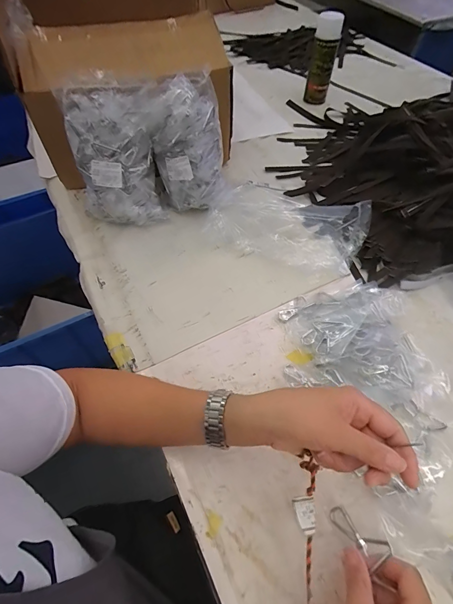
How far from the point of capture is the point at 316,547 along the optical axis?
1.182 feet

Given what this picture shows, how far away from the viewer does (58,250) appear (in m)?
1.26

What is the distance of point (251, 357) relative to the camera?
496 mm

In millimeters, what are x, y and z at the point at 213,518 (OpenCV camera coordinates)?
(-14, 245, 374)

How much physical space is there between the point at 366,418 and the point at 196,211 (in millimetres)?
485

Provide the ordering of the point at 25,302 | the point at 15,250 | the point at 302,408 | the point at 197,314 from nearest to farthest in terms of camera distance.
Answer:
the point at 302,408 < the point at 197,314 < the point at 15,250 < the point at 25,302

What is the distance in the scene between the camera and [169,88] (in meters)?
0.55

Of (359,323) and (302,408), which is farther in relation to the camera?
(359,323)

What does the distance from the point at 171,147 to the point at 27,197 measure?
0.79 metres

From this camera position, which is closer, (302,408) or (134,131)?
(302,408)

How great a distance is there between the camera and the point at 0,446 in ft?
0.92

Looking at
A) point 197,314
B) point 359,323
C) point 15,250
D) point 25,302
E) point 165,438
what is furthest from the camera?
point 25,302

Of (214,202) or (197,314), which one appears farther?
(214,202)

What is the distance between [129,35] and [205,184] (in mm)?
284

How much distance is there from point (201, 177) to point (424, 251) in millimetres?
423

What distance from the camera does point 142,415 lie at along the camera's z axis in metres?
0.39

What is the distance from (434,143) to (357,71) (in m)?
0.62

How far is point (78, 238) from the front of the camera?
63.1 centimetres

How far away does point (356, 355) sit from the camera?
463mm

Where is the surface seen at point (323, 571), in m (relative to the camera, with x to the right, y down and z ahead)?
(0.102, 0.285, 0.350)

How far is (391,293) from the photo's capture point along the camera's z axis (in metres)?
0.54

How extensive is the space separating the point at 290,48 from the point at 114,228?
3.224 feet

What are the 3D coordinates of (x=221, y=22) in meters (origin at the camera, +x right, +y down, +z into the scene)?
(-0.018, -1.069, 1.263)
